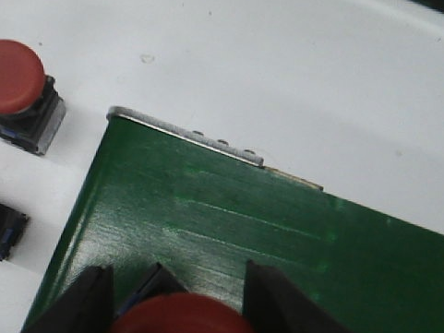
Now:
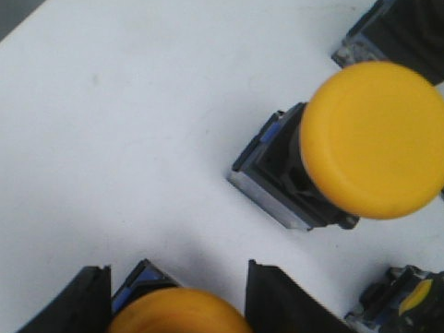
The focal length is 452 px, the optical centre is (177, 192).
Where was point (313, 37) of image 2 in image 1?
out of view
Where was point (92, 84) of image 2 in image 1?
out of view
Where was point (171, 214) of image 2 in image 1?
out of view
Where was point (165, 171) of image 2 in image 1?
out of view
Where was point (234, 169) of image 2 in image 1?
out of view
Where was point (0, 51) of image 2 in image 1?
out of view
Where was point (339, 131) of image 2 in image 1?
out of view
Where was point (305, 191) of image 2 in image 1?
out of view
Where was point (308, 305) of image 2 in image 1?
on the gripper
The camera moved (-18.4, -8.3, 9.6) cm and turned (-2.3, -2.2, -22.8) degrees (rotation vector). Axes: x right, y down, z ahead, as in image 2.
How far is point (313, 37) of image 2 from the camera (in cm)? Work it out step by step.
Match in image 1: out of view, so can't triangulate
Depth ≈ 19.0 cm
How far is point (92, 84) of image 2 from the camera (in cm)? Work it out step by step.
Match in image 1: out of view, so can't triangulate
Depth ≈ 17.7 cm
